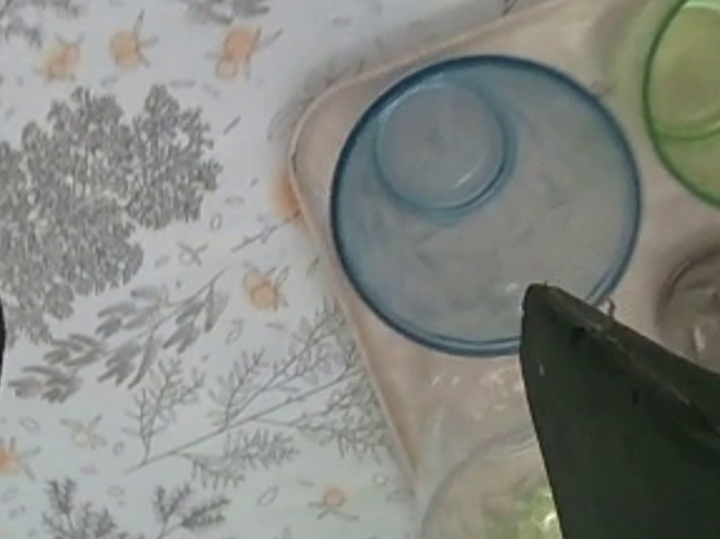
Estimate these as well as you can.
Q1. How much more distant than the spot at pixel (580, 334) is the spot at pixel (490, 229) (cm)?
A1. by 17.2 cm

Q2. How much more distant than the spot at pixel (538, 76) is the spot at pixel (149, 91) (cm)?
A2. by 13.9 cm

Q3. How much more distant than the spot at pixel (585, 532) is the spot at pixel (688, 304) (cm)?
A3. by 26.5 cm

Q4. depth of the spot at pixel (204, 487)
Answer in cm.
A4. 44.7 cm or so.

